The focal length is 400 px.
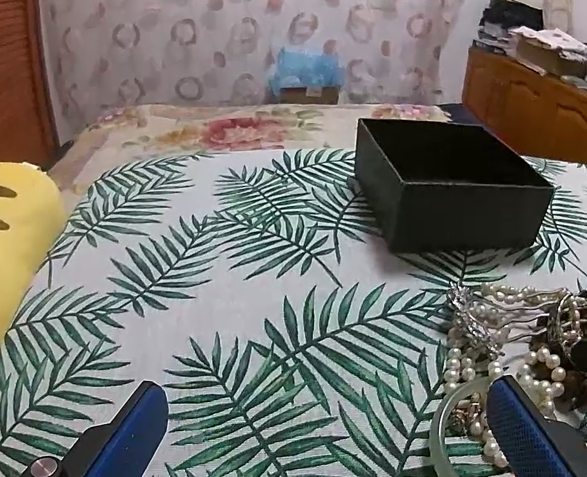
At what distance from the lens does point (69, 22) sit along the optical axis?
1651 mm

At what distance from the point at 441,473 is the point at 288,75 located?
6.850 feet

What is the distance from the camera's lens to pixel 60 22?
163.7 cm

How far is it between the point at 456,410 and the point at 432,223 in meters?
0.130

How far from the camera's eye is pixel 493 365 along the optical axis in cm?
16.8

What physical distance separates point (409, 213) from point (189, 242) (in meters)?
0.156

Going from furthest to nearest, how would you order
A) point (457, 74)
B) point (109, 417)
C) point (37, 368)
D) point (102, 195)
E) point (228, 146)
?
point (457, 74) > point (228, 146) > point (102, 195) > point (37, 368) > point (109, 417)

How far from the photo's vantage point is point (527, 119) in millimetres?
1616

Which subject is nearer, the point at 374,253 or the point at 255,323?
the point at 255,323

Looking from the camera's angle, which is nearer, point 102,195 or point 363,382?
point 363,382

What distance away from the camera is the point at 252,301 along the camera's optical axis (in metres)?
0.235

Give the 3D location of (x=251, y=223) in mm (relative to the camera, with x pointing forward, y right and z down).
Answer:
(303, -32, -11)

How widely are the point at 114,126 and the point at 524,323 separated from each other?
1322 mm

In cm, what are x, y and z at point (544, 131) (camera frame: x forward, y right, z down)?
(150.8, 113.0, -51.7)

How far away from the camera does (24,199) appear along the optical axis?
0.524m

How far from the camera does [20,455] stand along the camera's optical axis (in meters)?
0.142

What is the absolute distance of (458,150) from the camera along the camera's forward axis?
35.1 centimetres
